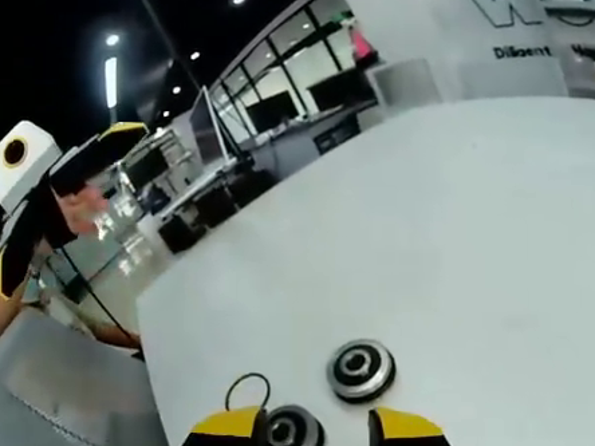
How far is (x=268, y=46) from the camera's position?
372.7 cm

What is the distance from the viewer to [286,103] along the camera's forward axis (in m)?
2.848

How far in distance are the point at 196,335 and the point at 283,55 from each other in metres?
4.298

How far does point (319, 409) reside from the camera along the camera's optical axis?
0.155 meters

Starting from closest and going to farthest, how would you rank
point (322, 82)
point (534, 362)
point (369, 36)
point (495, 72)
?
point (534, 362) < point (495, 72) < point (369, 36) < point (322, 82)

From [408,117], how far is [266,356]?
95.7 cm

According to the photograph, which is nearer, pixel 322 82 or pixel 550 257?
pixel 550 257

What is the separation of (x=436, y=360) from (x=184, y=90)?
546.7 cm

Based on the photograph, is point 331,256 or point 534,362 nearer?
point 534,362

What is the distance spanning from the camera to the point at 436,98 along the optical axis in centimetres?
154.8

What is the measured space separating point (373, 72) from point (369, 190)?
148.3cm

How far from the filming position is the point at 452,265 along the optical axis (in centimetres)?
21.4

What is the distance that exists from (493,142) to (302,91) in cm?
396.2

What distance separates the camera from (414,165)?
1.498 feet

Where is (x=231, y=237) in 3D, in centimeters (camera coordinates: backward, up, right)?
(-55.3, -2.7, -13.2)

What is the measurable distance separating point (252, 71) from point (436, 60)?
323.7 cm

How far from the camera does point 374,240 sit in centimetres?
30.7

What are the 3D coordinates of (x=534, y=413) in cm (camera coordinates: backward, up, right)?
(-8.2, -9.3, 12.4)

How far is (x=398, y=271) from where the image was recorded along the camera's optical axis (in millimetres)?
243

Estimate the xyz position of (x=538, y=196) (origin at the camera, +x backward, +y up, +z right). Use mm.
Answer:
(-233, 44, 265)

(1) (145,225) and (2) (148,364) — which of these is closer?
(2) (148,364)

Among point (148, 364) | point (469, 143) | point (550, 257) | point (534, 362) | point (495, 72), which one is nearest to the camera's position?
point (534, 362)

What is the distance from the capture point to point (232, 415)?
0.284 ft
